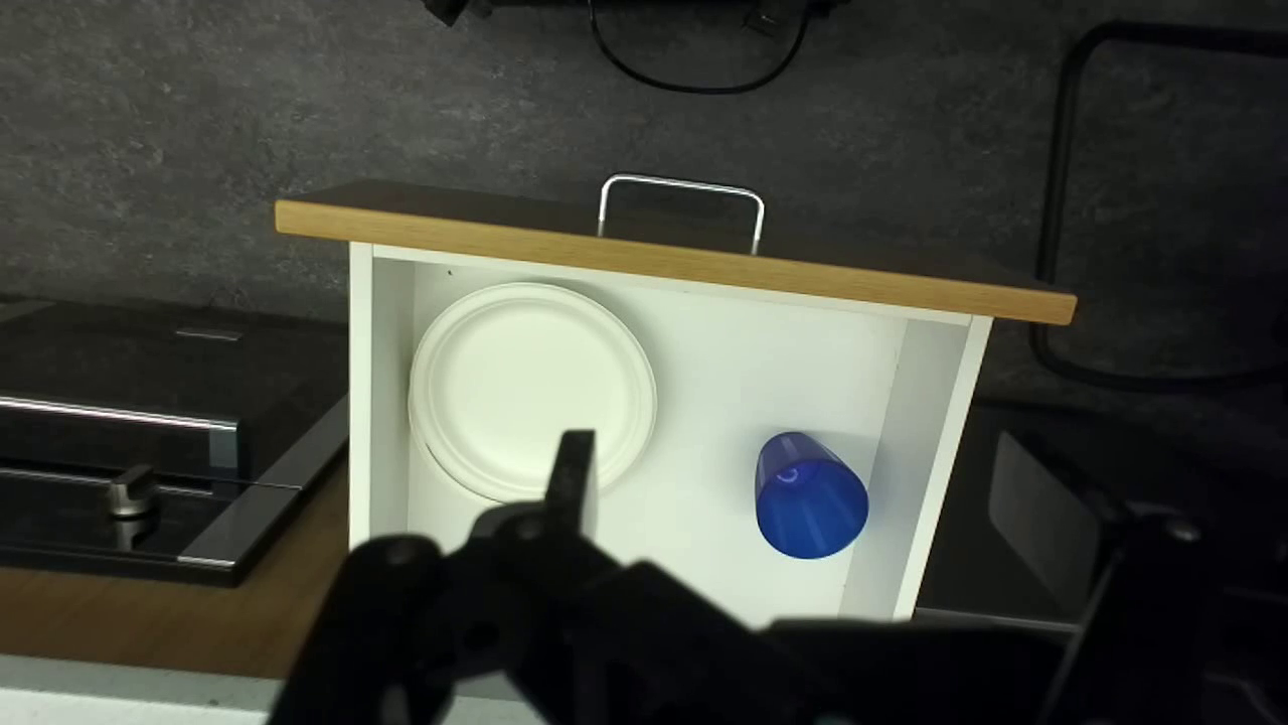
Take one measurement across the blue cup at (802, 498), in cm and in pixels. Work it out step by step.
Real size ≈ 7.7 cm
Opposite edges: (765, 540), (839, 459)
Size in the image = sqrt((839 - 765)^2 + (540 - 459)^2) = 110 px
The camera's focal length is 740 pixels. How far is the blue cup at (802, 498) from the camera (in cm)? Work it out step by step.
Depth = focal length * real size / size in the image = 740 * 7.7 / 110 = 51.8 cm
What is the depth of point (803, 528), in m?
0.51
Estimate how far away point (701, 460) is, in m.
0.58
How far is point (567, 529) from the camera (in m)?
0.12
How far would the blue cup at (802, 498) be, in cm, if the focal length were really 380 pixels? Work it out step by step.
Depth = focal length * real size / size in the image = 380 * 7.7 / 110 = 26.6 cm
